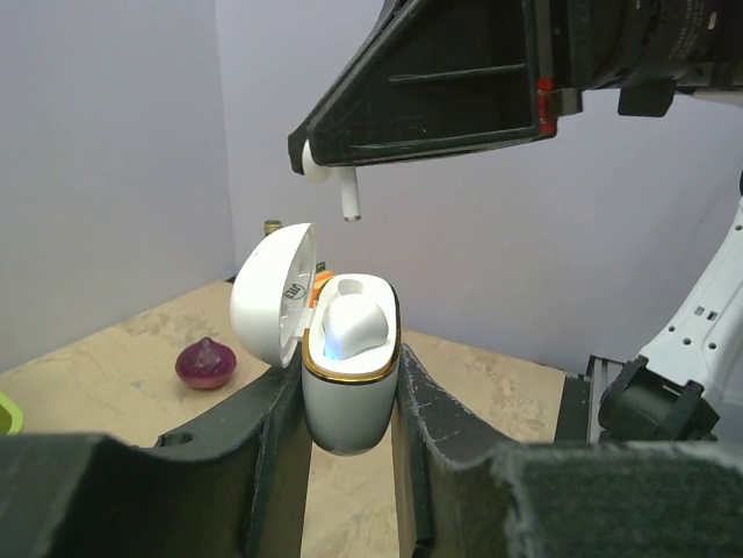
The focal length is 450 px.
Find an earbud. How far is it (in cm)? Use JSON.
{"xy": [354, 322], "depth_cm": 9.9}
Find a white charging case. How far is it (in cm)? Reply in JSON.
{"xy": [350, 394], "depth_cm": 9.5}
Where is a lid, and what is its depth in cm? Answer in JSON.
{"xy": [272, 291], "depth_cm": 9.6}
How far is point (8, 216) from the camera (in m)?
0.592
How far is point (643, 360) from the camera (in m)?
0.402
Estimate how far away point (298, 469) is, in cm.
10.5
